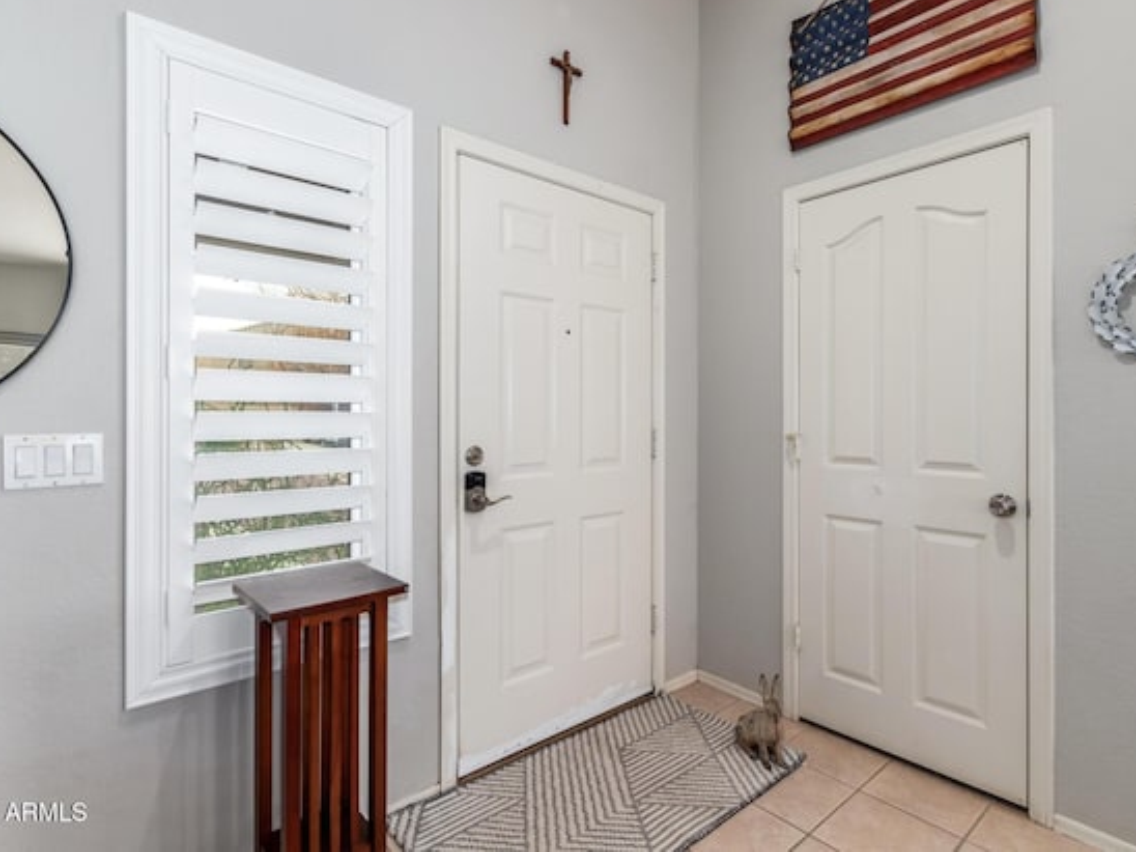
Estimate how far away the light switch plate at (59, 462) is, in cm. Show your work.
Opposite edges: (1, 463), (103, 460)
Actual span ~ 22.5 cm
Apparent span = sqrt((103 - 1)**2 + (463 - 460)**2) = 102 px
Focal length ~ 620 px
Depth = focal length * actual span / apparent span = 620 * 22.5 / 102 = 136.8 cm
